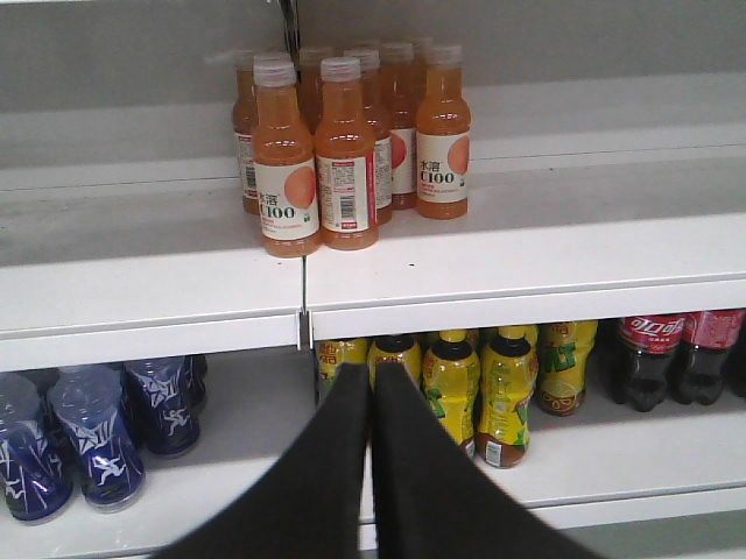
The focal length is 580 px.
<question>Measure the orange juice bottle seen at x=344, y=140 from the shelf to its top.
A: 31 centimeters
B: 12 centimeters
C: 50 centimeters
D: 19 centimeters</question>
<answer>D</answer>
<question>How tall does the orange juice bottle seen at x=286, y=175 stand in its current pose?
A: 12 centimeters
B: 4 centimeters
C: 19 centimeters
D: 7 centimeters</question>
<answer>C</answer>
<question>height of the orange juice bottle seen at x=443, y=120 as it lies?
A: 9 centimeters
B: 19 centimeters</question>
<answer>B</answer>
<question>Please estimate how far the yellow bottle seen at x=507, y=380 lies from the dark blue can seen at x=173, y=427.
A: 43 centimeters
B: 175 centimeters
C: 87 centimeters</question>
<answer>A</answer>
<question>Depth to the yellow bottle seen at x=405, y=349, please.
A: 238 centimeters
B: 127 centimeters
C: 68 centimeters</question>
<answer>C</answer>
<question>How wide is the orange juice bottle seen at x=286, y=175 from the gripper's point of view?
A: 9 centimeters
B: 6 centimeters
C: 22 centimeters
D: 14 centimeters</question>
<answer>B</answer>
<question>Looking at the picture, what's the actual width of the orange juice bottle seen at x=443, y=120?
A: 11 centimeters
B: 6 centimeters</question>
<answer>B</answer>
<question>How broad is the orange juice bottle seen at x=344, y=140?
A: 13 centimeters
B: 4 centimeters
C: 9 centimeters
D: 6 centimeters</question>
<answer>D</answer>
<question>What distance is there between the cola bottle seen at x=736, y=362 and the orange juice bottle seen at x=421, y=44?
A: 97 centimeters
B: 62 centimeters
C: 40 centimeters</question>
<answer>B</answer>
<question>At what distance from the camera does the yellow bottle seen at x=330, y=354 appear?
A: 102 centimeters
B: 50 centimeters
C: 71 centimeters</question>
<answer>C</answer>
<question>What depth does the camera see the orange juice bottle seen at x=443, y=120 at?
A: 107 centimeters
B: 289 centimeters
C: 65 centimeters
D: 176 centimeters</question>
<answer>C</answer>
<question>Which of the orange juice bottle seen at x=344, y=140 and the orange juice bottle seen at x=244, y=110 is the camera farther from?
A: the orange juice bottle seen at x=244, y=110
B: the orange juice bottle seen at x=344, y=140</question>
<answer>A</answer>
